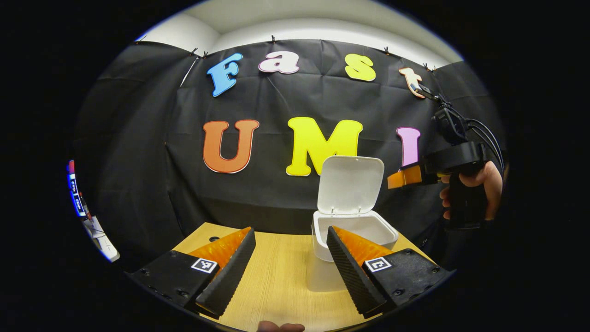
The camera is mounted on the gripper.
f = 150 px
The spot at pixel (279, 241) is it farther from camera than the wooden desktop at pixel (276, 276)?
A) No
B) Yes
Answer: B) Yes
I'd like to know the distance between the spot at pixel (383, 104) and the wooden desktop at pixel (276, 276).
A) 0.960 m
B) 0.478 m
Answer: A) 0.960 m
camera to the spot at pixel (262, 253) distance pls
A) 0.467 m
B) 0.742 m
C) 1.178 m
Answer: A) 0.467 m
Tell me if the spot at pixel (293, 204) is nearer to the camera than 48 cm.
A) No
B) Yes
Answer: A) No
